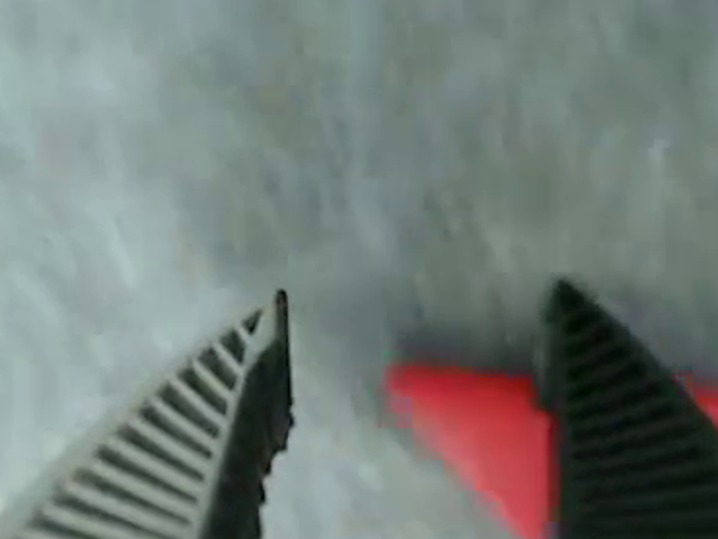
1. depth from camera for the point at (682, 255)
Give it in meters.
I'd estimate 0.117 m.
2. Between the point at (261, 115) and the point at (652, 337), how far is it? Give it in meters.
I get 0.062 m.
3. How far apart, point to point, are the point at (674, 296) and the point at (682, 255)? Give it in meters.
Roughly 0.006 m in a straight line.
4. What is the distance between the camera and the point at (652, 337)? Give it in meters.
0.121 m.
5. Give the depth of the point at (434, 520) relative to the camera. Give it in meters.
0.130 m.
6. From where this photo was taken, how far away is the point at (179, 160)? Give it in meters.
Estimated at 0.121 m.
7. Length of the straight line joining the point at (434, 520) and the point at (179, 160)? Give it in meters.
The distance is about 0.063 m.
